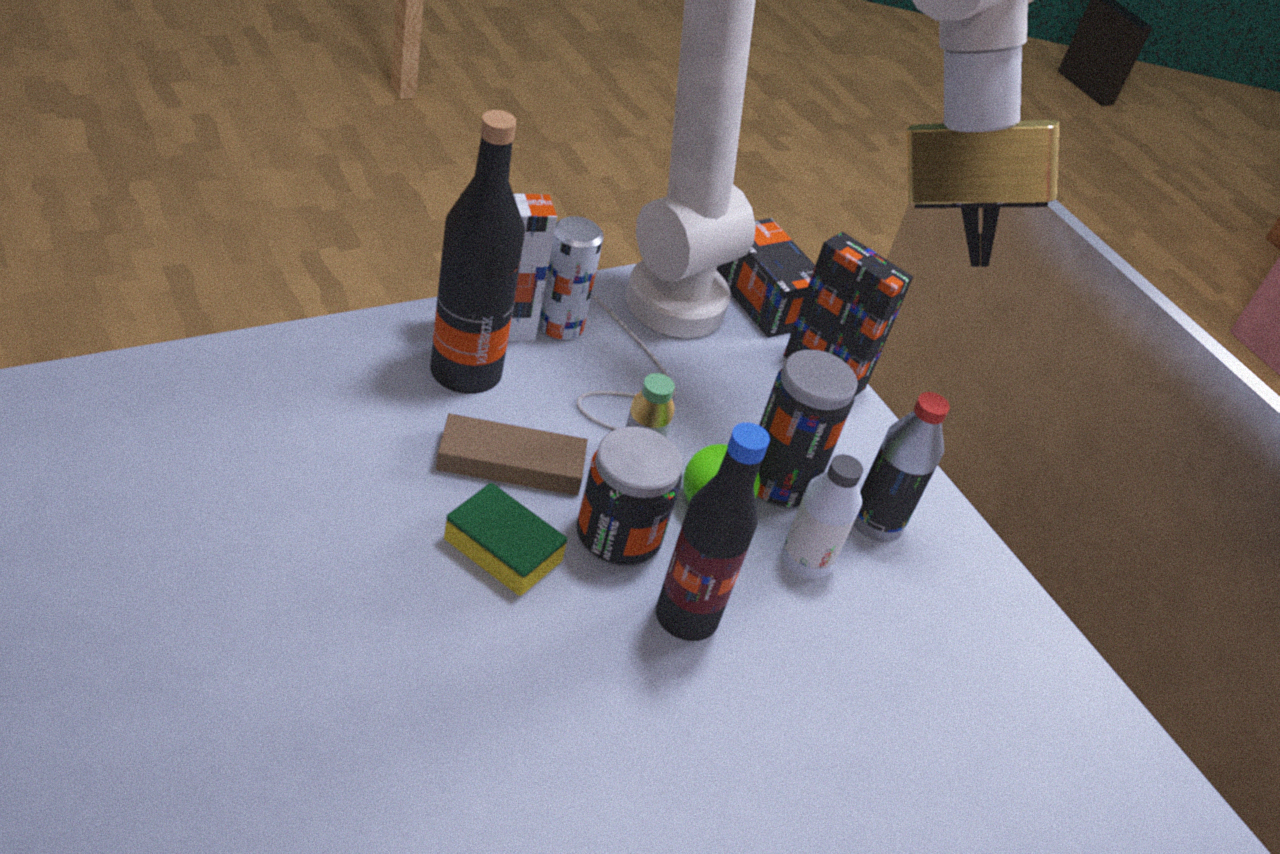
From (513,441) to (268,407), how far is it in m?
0.24

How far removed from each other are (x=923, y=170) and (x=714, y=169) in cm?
29.5

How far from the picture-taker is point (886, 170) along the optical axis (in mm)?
3294

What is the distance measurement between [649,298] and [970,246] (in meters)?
0.42

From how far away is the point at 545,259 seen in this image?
1.31 meters

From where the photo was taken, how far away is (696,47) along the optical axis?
1257 mm

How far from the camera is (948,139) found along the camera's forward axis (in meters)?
1.07

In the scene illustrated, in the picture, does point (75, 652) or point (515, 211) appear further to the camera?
point (515, 211)

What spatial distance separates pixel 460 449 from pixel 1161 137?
10.420 ft

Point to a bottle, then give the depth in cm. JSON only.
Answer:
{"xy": [713, 541], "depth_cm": 104.2}

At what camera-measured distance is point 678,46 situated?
356.6 centimetres

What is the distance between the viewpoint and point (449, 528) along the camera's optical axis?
3.760 ft

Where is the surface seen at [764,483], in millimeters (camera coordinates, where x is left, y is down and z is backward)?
(-124, 56, -1258)

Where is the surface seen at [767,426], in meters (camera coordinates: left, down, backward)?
(-0.123, 0.000, -1.227)

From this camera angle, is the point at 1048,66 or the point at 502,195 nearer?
the point at 502,195

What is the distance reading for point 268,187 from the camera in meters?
2.73

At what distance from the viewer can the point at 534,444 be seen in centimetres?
123.7

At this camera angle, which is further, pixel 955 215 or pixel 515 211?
pixel 955 215
